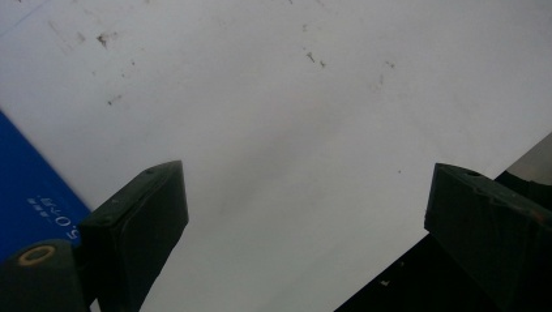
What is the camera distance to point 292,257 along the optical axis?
0.684ft

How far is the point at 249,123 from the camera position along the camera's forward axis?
7.91 inches

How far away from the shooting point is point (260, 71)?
0.655 ft

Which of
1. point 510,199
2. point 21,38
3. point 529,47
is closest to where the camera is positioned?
point 510,199

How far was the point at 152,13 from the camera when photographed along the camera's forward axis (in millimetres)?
191

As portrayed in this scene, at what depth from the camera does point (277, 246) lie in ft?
0.679

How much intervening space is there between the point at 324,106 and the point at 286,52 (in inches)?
1.84

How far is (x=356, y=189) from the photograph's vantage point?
21.0 centimetres

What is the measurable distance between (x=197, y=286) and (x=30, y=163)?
0.138m

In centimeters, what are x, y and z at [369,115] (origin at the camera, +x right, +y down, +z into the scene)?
(6.9, -3.0, 20.8)

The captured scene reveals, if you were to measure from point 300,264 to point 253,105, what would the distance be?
4.79 inches

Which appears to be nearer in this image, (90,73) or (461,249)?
(461,249)

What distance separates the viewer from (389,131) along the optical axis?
8.28 inches

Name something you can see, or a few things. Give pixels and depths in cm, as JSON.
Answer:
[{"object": "white sheet", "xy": [294, 116], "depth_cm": 20.3}]

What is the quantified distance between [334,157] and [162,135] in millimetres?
124

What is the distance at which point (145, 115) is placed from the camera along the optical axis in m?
0.195

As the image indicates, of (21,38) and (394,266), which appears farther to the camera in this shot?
(394,266)

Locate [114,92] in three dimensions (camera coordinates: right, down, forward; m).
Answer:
(-0.111, -0.044, 0.192)
